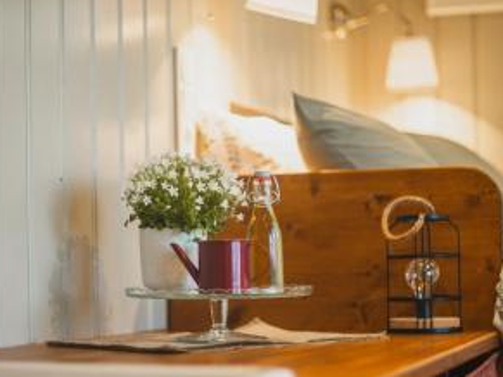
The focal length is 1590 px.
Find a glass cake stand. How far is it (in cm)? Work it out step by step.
Location: (222, 306)
Edges: (127, 294), (310, 294)
Size in the image = 310 − 127 = 183 px
Physical size ≈ 24.4 cm
Distance = focal length × physical size ÷ size in the image = 1590 × 24.4 ÷ 183 = 212.0 cm
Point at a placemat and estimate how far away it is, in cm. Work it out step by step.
Location: (248, 329)
Edges: (47, 343), (386, 336)
Size in the image = √((386 − 47)² + (343 − 336)²) = 339 px
Physical size ≈ 44.1 cm
Distance = focal length × physical size ÷ size in the image = 1590 × 44.1 ÷ 339 = 206.8 cm
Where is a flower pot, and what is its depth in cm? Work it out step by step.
Location: (165, 260)
Edges: (158, 230), (173, 289)
Size in the image = √((173 − 158)² + (289 − 230)²) = 61 px
Physical size ≈ 8.4 cm
Distance = focal length × physical size ÷ size in the image = 1590 × 8.4 ÷ 61 = 219.0 cm
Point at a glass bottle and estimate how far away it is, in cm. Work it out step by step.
Location: (265, 232)
Edges: (261, 170), (270, 289)
Size in the image = √((270 − 261)² + (289 − 170)²) = 119 px
Physical size ≈ 17.1 cm
Distance = focal length × physical size ÷ size in the image = 1590 × 17.1 ÷ 119 = 228.5 cm
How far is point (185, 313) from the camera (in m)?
2.455
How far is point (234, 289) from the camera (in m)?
2.083
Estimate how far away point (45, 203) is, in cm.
217.3
